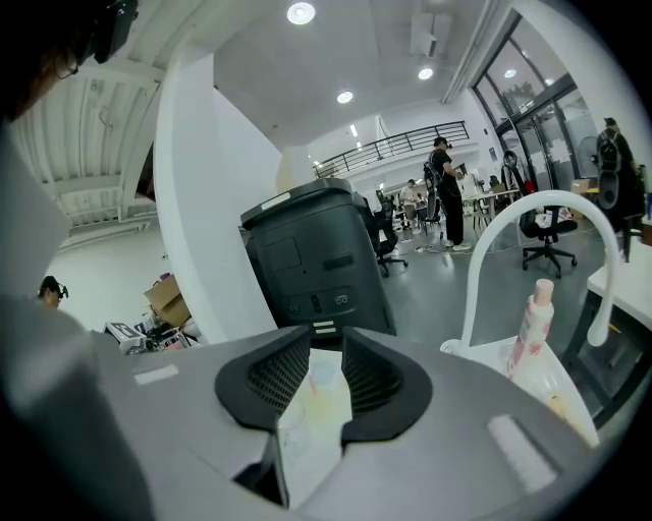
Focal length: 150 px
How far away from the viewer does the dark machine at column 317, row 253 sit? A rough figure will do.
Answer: ~61 centimetres
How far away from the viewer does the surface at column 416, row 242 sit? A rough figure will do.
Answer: ~316 centimetres
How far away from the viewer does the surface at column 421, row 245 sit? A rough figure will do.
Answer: ~285 centimetres
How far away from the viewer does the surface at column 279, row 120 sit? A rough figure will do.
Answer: ~432 centimetres
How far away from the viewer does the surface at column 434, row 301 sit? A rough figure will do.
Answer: ~123 centimetres
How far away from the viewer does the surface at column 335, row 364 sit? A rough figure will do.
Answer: ~37 centimetres
